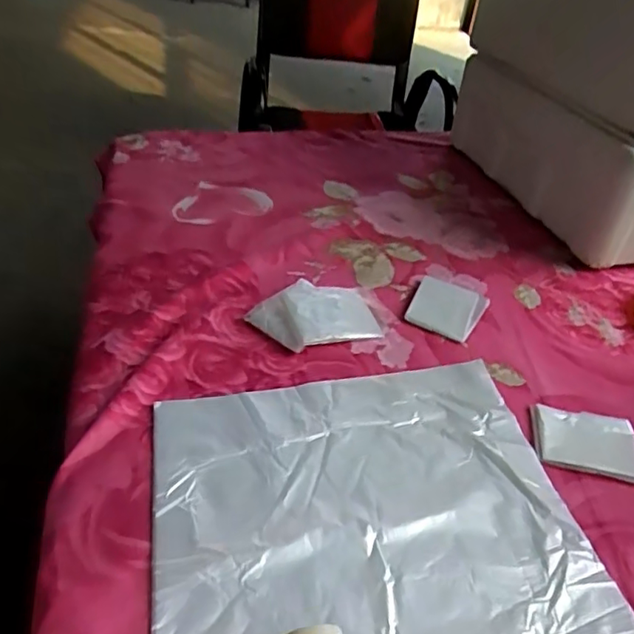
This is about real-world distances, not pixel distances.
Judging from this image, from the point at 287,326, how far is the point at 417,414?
14.8 cm

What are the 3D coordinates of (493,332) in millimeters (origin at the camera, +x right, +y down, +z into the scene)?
(178, 16, 585)

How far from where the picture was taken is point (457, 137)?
0.922 m

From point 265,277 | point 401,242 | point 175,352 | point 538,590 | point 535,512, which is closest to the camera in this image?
point 538,590

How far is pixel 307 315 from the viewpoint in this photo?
555 mm

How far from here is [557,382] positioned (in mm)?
541

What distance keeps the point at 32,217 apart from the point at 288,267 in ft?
4.581

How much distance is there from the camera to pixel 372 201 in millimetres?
761

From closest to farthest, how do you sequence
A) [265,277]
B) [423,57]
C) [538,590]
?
[538,590]
[265,277]
[423,57]

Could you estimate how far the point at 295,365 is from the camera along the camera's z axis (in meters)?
0.536

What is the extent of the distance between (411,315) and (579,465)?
212mm

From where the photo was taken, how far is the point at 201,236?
27.39 inches

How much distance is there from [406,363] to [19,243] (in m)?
1.621

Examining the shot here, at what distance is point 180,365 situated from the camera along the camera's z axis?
522mm

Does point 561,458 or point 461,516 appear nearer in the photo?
point 461,516

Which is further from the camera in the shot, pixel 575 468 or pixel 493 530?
pixel 575 468

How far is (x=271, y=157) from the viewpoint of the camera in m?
0.866

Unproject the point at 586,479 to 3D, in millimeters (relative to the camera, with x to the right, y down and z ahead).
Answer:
(215, 129, 461)

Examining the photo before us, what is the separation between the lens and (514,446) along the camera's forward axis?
1.560ft

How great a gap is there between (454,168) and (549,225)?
0.184 m

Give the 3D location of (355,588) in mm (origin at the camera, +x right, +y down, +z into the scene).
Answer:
(25, 180, 382)

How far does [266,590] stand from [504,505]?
0.611 ft

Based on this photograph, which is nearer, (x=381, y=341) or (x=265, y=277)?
(x=381, y=341)
